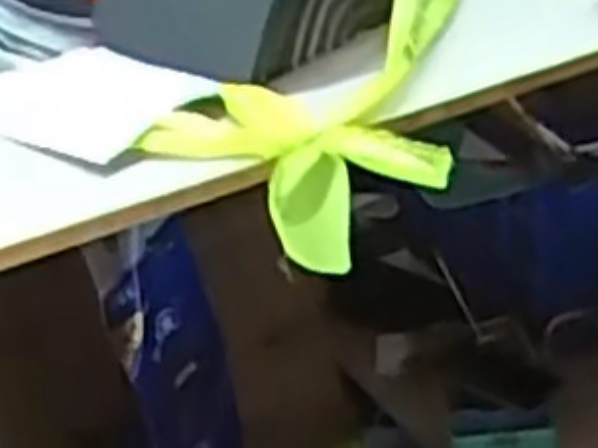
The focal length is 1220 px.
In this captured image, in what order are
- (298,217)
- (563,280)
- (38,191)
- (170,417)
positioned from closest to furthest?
(298,217)
(38,191)
(170,417)
(563,280)

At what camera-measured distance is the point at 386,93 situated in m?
1.00

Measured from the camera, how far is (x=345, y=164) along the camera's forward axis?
3.180 ft

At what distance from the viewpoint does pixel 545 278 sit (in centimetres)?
153.1

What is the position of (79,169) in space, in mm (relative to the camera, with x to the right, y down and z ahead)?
(-188, -46, 1066)

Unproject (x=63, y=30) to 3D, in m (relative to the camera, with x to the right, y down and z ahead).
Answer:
(-0.267, -0.220, 1.425)

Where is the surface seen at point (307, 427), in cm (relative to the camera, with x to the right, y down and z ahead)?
(1.2, 28.7, 170.7)

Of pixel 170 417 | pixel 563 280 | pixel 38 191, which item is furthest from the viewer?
pixel 563 280

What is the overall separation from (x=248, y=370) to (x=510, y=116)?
1.683 feet

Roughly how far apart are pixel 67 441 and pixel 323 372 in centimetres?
44.5

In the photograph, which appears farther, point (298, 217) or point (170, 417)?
point (170, 417)

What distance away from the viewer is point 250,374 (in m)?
1.66

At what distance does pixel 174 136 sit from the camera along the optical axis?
1012mm

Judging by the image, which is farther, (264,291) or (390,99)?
(264,291)

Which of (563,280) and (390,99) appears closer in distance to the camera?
(390,99)

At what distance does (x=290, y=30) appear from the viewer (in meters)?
1.03

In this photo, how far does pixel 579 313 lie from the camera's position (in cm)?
156.0

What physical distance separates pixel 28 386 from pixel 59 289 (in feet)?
0.39

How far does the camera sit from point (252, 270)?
148.8 centimetres

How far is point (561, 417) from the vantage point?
1.49 m

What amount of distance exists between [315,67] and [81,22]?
456mm

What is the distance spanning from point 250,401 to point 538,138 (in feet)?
1.72

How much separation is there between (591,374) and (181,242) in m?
0.58
